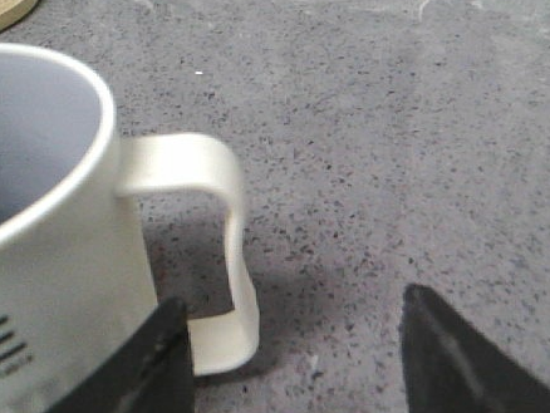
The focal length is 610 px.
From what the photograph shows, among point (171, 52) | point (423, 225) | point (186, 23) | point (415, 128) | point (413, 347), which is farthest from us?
point (186, 23)

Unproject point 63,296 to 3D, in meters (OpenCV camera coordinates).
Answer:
(-0.040, 0.017, 0.120)

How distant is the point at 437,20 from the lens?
344 millimetres

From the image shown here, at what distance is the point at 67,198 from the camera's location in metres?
0.112

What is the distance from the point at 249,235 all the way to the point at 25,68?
103 mm

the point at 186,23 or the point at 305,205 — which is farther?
the point at 186,23

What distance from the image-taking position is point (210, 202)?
24.2 cm

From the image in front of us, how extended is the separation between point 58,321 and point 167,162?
1.47 inches

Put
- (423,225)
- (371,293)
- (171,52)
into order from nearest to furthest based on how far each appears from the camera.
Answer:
(371,293), (423,225), (171,52)

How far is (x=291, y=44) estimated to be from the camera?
33.4 cm

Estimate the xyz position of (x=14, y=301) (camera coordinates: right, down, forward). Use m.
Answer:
(-0.045, 0.016, 0.110)

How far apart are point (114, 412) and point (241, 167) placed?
176 mm

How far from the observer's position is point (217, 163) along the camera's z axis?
0.136 metres

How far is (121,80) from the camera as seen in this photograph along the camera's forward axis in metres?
0.315

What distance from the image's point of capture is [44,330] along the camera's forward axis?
0.393 ft

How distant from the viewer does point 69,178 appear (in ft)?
0.375

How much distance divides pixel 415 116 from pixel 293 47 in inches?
3.53

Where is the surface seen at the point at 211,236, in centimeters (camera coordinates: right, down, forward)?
(-2.3, 1.1, 22.8)

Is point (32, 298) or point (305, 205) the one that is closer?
point (32, 298)

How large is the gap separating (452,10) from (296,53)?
10.1cm

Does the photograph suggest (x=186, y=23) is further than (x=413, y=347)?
Yes

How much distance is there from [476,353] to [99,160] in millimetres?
76

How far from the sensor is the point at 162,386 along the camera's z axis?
0.104 meters
